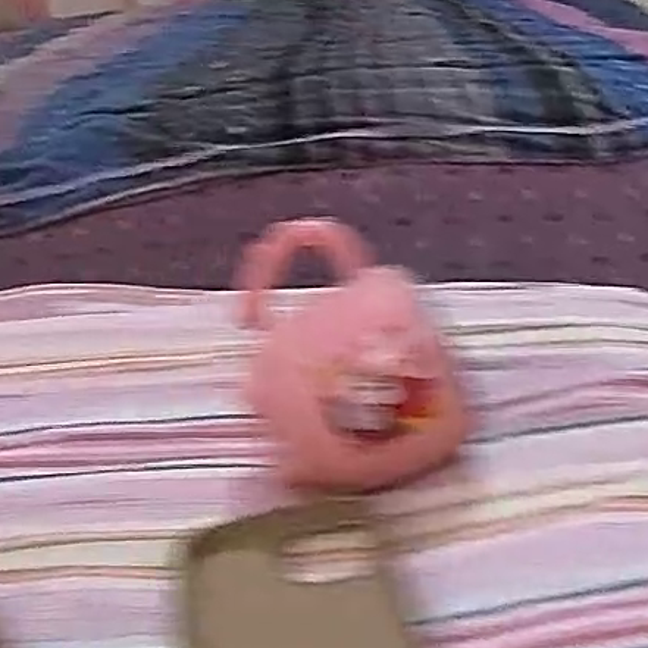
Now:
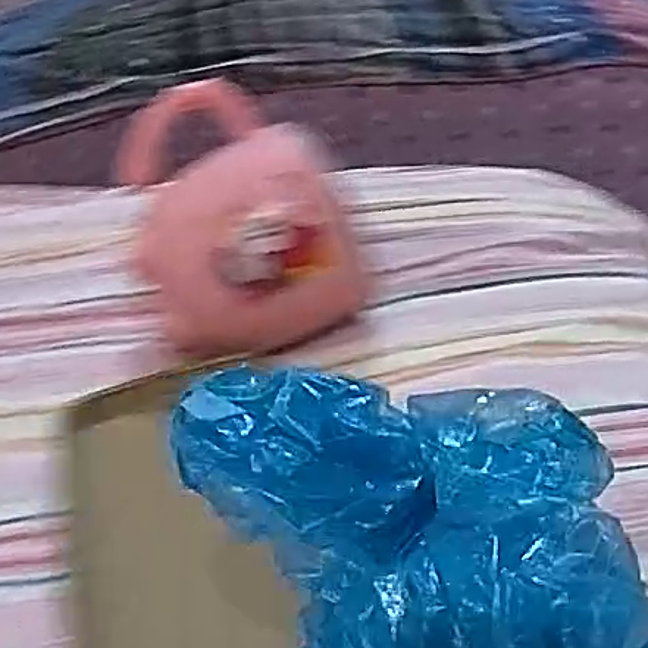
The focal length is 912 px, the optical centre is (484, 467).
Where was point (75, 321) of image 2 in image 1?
[183, 439]
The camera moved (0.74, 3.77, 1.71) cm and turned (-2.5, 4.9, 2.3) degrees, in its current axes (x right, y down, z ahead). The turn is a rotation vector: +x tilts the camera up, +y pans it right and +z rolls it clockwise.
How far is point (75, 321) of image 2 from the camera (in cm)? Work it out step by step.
In image 1: (183, 439)
Lens distortion: too large to triangulate
Estimated depth ≈ 34.2 cm
